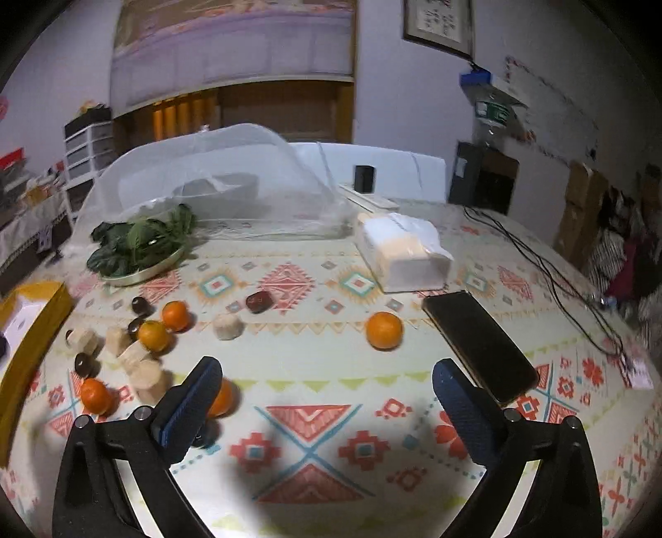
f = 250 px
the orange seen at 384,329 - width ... 3.4cm
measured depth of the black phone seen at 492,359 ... 20.3cm
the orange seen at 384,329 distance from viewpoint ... 21.9cm
